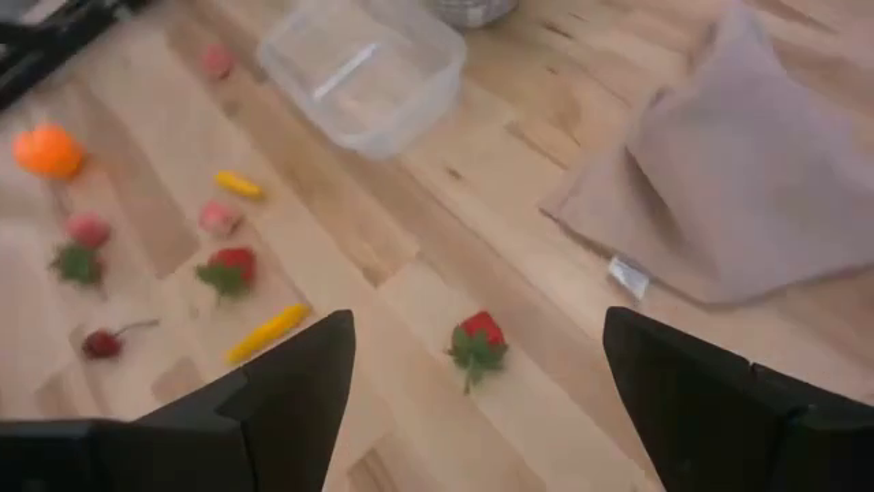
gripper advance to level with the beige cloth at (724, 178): 14.3 centimeters
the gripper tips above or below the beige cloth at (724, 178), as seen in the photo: below
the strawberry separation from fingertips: 15.6 centimeters
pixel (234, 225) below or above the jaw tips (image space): above
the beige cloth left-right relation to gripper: right
